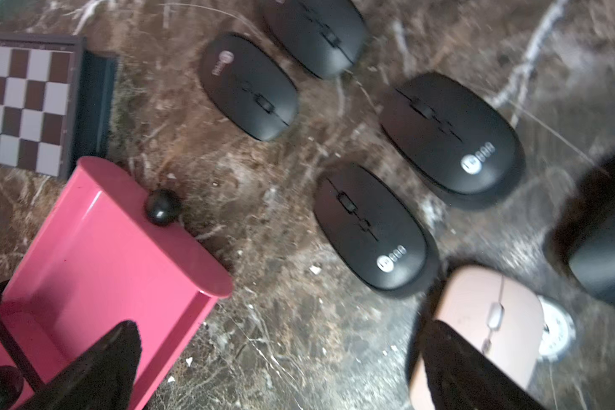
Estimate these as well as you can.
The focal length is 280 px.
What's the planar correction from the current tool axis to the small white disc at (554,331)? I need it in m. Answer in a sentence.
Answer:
Move the gripper 0.185 m right and 0.086 m down.
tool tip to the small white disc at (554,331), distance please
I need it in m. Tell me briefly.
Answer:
Roughly 0.214 m.
